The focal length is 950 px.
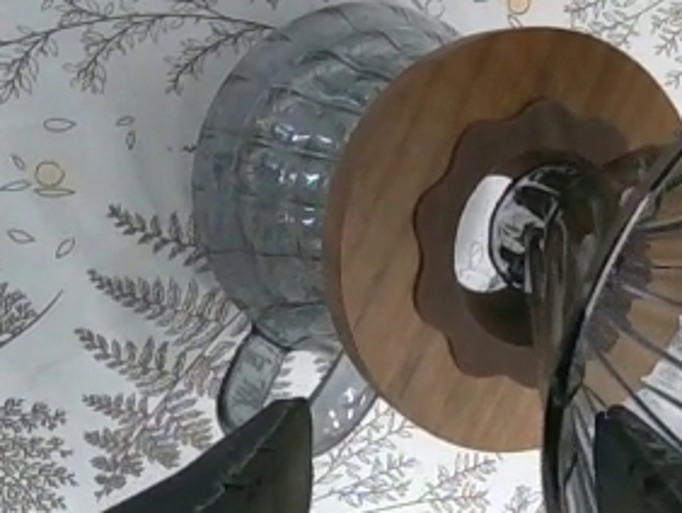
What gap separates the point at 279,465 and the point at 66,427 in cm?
18.7

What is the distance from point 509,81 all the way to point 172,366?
5.86 inches

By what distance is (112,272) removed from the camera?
29.0 cm

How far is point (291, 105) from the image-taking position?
9.80 inches

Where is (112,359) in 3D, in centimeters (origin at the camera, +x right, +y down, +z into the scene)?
(-6.8, 3.1, 29.4)

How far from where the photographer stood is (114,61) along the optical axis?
0.924ft

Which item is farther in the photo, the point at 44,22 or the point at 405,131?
the point at 44,22

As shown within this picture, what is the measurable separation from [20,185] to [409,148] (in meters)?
0.13

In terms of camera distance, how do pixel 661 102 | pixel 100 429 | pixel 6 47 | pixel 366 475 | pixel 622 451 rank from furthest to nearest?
1. pixel 366 475
2. pixel 100 429
3. pixel 6 47
4. pixel 661 102
5. pixel 622 451

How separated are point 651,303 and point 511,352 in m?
0.04

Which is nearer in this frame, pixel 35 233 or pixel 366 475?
pixel 35 233

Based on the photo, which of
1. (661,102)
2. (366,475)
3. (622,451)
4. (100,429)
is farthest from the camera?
(366,475)

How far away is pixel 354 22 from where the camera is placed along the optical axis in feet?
0.91

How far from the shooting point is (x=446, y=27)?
1.013 feet

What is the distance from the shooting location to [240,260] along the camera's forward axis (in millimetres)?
268

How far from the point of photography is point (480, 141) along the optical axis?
0.677 feet

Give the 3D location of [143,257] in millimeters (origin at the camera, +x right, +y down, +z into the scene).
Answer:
(-58, 1, 293)

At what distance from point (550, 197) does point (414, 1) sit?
126 millimetres

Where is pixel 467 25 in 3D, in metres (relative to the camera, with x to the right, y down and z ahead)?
(0.043, -0.078, 0.319)

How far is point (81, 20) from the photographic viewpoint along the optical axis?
276 millimetres

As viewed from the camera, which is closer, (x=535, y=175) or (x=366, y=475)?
(x=535, y=175)

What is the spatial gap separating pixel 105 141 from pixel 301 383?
0.10m

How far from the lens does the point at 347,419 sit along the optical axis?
32.6 cm
